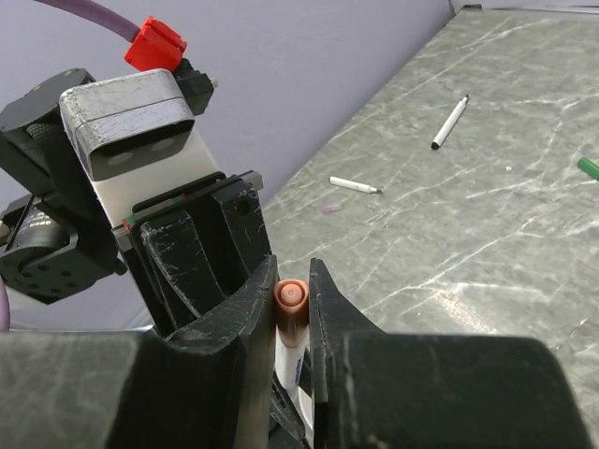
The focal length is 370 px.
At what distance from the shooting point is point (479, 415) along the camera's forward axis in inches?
1.16

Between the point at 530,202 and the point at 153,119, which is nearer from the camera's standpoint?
the point at 153,119

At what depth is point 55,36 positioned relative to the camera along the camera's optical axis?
18.80 inches

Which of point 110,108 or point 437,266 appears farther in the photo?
point 437,266

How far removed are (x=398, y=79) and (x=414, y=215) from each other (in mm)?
325

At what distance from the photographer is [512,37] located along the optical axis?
2.016 feet

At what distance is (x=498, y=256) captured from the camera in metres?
0.437

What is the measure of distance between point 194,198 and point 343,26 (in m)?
0.617

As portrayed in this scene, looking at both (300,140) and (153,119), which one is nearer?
(153,119)

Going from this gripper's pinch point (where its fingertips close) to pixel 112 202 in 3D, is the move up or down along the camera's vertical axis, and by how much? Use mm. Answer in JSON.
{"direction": "up", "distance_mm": 27}

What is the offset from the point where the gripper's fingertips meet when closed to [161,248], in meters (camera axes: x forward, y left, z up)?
(0.009, 0.057, 0.007)

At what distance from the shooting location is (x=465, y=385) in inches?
1.22

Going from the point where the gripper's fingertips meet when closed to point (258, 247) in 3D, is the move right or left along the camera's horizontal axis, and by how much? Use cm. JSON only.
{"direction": "left", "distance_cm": 1.9}

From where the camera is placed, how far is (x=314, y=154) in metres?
0.763

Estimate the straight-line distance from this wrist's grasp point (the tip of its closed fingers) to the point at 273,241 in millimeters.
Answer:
511

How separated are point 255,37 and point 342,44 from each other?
0.172 meters

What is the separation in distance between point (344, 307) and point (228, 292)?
0.366ft

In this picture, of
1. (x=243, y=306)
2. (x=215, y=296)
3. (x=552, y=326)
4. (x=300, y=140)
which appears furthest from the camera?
(x=300, y=140)

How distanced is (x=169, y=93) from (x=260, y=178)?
0.072 m

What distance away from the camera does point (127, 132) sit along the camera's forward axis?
12.9cm

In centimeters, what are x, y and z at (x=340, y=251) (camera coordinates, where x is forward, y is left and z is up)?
(56.8, -5.2, -4.4)

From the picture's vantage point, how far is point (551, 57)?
550 mm

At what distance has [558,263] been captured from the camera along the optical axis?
400 mm

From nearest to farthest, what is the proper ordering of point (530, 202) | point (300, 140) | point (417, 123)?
point (530, 202)
point (417, 123)
point (300, 140)

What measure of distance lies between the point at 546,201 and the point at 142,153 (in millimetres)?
462

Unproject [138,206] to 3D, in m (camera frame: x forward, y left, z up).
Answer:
(0.169, 0.078, 0.008)

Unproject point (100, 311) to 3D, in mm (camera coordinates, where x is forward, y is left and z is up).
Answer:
(708, 399, -174)
